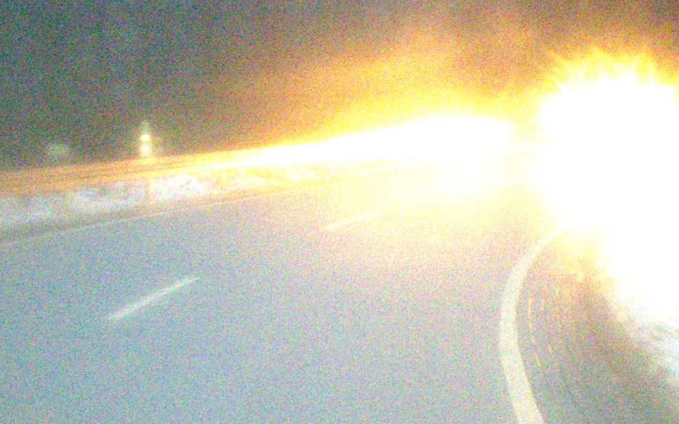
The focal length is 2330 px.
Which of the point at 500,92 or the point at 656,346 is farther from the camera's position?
the point at 500,92

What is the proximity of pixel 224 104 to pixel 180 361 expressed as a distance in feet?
121

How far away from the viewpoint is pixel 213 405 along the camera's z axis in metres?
12.2

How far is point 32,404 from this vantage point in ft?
40.0

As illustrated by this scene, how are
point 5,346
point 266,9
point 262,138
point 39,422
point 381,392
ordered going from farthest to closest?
1. point 266,9
2. point 262,138
3. point 5,346
4. point 381,392
5. point 39,422

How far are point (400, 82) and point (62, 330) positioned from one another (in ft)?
149

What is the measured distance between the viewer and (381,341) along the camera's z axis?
51.1 feet

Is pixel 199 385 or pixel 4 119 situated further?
pixel 4 119

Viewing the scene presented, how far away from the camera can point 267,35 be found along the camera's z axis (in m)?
56.6

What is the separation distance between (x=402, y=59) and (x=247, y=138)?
11498mm

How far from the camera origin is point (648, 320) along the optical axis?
1575cm

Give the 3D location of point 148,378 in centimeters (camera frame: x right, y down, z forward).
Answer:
(-110, 95, 1341)

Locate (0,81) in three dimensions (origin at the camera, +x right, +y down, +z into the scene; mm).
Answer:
(-5796, -2217, 39728)

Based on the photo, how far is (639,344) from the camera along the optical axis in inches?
564

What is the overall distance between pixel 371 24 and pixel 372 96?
6.16ft

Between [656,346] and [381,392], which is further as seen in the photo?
[656,346]

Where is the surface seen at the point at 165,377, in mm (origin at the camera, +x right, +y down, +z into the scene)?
(-1011, 953, 13523)

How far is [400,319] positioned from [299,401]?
4996 millimetres

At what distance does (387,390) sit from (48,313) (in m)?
4.89

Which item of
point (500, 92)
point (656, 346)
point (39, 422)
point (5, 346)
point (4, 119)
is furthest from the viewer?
point (500, 92)

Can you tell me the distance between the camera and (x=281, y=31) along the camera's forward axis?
5670cm

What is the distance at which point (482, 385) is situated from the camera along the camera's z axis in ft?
42.3

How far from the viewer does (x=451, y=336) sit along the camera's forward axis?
16168 mm
